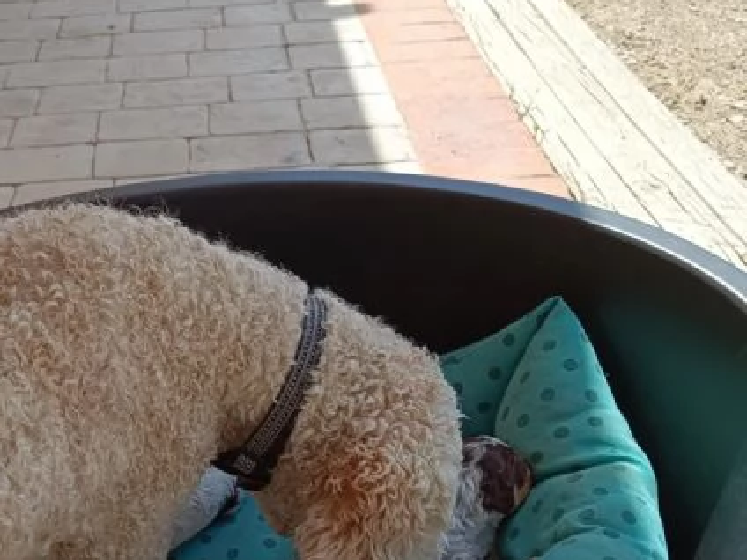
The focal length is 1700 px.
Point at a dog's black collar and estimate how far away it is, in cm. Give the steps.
Pixel: (281, 409)
Edge pixels: (242, 486), (326, 305)
Size in pixels = √((326 - 242)² + (486 - 305)²) = 200 px
True size ≈ 15.6 cm
Distance = focal length × true size / size in pixels = 1700 × 15.6 / 200 = 132.6 cm
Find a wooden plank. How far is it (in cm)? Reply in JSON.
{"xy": [617, 131], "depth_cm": 239.4}
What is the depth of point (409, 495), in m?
1.264
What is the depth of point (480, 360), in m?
1.675
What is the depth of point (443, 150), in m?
2.361
